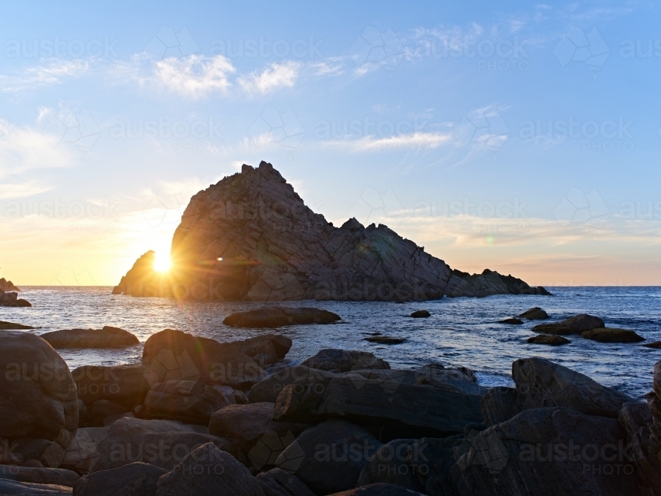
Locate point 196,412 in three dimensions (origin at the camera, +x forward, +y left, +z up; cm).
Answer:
(1086, 302, -370)

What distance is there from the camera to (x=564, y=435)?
6077mm

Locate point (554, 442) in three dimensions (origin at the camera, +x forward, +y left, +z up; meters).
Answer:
(6.02, -2.78, -2.41)

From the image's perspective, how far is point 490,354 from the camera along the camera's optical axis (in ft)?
81.0

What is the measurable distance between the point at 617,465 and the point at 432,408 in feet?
12.5

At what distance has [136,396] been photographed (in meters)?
12.5

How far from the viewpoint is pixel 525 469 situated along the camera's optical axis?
5.92m

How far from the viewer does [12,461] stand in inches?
300

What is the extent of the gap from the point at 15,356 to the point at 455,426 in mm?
7888

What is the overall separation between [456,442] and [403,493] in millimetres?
2369

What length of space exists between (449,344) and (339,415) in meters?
21.4

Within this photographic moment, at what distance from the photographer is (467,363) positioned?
71.6ft

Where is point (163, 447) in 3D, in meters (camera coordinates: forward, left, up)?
(8.09, 2.79, -3.34)

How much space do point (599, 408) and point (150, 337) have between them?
15437 mm

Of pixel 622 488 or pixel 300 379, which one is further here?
pixel 300 379

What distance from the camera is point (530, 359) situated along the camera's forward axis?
870 cm

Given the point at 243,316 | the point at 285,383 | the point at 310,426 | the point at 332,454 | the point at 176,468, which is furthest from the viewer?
the point at 243,316

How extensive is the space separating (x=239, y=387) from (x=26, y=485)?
10.1 metres

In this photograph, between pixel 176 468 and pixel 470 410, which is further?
pixel 470 410

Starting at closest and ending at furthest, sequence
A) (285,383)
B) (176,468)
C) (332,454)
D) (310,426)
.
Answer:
(176,468) < (332,454) < (310,426) < (285,383)

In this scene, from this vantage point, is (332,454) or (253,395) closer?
(332,454)

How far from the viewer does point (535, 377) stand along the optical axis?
8388mm

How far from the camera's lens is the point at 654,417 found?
5733mm
